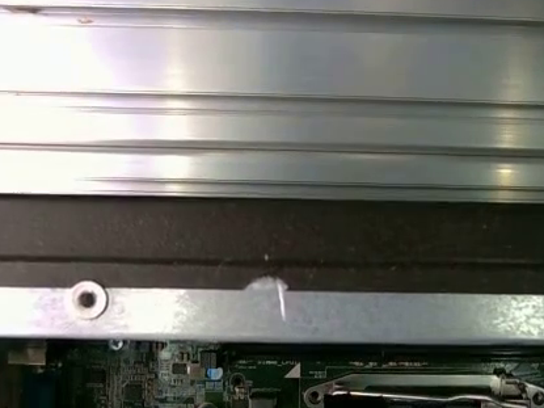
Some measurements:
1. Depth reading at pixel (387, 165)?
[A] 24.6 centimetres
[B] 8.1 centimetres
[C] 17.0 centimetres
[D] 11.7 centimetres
A
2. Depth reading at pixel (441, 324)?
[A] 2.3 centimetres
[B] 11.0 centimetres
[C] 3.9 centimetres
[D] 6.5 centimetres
D
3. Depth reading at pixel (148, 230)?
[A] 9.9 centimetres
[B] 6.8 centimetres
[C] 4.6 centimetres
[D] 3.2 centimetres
B
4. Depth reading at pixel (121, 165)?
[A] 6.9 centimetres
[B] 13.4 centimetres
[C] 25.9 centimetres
C
